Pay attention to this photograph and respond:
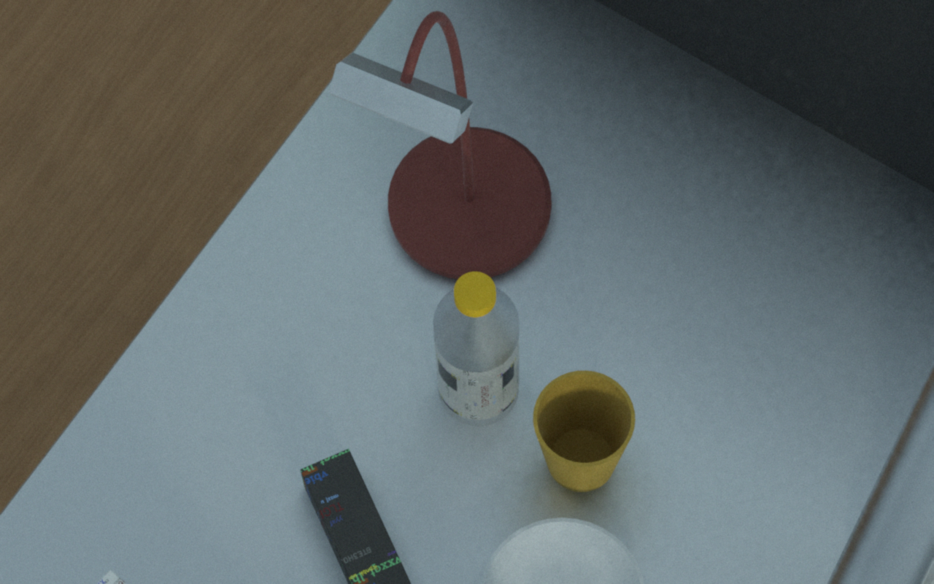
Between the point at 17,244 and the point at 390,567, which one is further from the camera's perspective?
the point at 17,244

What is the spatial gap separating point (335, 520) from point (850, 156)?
518 millimetres

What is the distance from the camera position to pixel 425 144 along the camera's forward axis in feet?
6.791

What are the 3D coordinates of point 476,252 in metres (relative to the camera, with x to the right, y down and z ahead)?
(0.007, -0.031, 2.033)

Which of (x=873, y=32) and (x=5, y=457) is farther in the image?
(x=5, y=457)

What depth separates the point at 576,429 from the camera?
1989 mm

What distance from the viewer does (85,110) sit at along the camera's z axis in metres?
2.837

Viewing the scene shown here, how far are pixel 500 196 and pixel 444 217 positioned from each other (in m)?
0.049

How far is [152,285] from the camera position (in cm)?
275.4

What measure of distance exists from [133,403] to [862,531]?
774 mm

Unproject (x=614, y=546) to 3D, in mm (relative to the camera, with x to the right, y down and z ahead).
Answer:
(111, 191, 1935)

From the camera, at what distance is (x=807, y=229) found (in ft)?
6.742

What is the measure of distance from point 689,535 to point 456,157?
359 mm

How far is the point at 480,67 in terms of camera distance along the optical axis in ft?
6.943

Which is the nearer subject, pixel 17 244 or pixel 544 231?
pixel 544 231

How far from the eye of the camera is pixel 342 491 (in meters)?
1.933

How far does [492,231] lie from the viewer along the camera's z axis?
2040 millimetres

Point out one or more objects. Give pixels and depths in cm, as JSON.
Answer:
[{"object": "bottle", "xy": [477, 351], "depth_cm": 186.3}]
